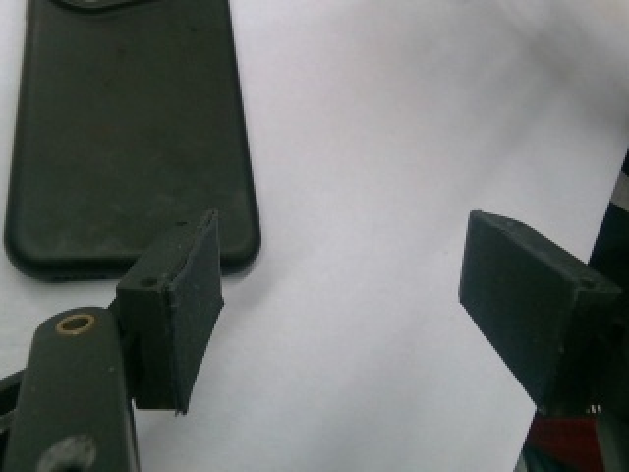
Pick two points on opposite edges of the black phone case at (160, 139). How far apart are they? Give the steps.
Actual size: about 7.5 cm
Edge pixels: (16, 139), (244, 139)
Size in the image = 244 - 16 = 228 px
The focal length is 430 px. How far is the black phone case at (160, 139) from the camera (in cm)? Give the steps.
Depth = focal length * actual size / size in the image = 430 * 7.5 / 228 = 14.1 cm
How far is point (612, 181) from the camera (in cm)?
27.1
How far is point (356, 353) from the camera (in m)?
0.16
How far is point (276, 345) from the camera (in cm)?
14.7
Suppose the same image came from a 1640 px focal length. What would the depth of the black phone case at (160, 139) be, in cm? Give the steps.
Depth = focal length * actual size / size in the image = 1640 * 7.5 / 228 = 53.9 cm
